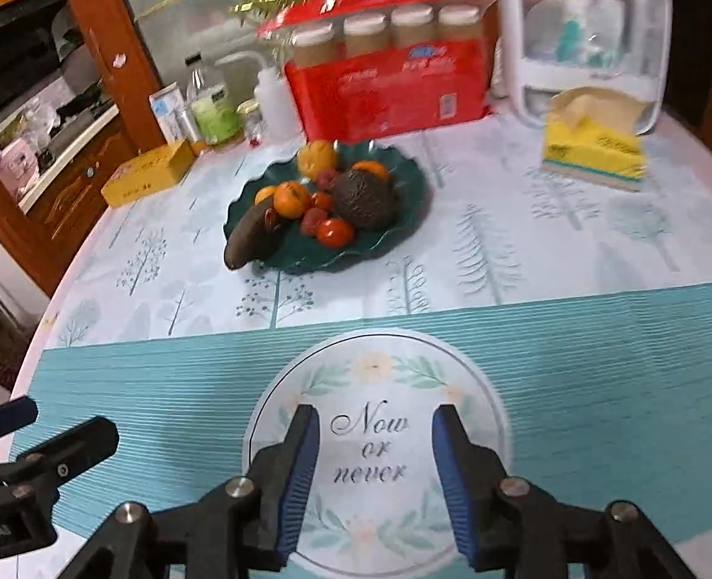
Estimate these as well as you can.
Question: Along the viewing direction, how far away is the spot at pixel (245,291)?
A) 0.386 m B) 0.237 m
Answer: A

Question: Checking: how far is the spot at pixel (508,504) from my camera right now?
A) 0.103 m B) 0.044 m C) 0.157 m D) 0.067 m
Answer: D

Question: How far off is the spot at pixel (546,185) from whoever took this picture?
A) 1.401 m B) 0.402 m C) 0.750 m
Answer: B

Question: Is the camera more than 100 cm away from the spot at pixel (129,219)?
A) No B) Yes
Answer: A

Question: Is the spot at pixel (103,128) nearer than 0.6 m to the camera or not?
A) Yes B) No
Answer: B

